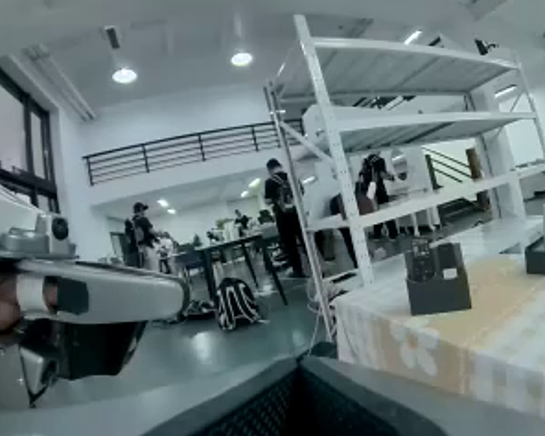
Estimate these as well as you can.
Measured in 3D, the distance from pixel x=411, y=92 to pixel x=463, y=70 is forty-six centimetres.
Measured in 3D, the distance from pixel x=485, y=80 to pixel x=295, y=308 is two hundred sixty-seven centimetres.
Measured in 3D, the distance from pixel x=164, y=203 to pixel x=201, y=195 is ninety centimetres.
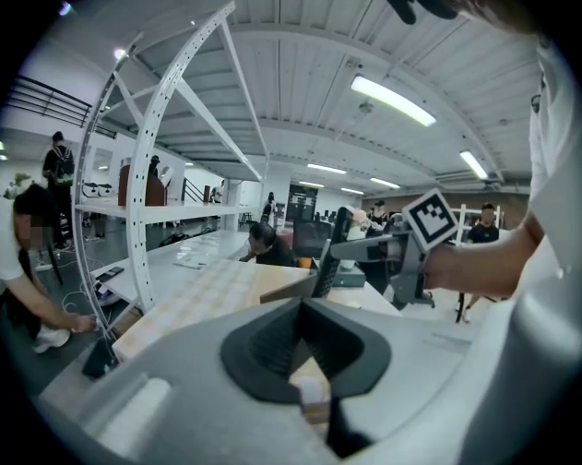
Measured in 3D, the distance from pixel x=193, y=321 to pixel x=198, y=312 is four centimetres.
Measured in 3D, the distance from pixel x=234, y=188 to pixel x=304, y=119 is one hundred ninety-three centimetres.
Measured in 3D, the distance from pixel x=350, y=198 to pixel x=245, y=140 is four hundred twenty centimetres.
